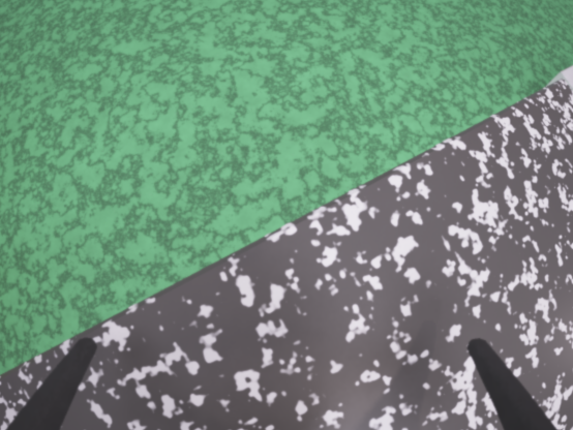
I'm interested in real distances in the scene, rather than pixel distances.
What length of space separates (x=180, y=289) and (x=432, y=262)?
0.279 ft

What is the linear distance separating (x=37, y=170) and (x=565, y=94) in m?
1.483

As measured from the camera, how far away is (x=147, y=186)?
109.5cm

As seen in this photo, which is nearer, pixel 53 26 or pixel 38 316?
pixel 38 316

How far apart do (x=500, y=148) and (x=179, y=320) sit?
0.143 m

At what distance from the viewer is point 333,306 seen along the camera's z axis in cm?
10.4

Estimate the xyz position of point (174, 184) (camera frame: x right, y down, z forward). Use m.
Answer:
(-0.375, -0.103, 1.102)

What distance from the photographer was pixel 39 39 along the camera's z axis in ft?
4.259

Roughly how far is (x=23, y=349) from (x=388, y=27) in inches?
79.39

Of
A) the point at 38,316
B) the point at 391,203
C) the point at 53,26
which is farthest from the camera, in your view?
the point at 53,26

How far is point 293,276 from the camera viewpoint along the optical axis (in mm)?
107

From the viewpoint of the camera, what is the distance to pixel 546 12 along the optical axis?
1658mm

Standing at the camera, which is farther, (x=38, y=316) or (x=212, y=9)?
(x=212, y=9)

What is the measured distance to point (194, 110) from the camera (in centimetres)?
119.2

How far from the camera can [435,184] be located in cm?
11.9

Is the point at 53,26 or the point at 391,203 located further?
the point at 53,26

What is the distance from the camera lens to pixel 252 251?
0.108m

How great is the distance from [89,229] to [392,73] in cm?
131.2

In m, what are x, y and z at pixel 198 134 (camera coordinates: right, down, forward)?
(-0.312, -0.284, 1.162)

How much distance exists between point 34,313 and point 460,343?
50.87 inches

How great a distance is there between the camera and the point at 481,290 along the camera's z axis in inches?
4.27

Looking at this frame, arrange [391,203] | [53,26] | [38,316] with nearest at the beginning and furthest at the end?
[391,203] → [38,316] → [53,26]

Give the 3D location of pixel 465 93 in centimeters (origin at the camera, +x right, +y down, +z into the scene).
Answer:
(79.3, -54.1, 130.8)
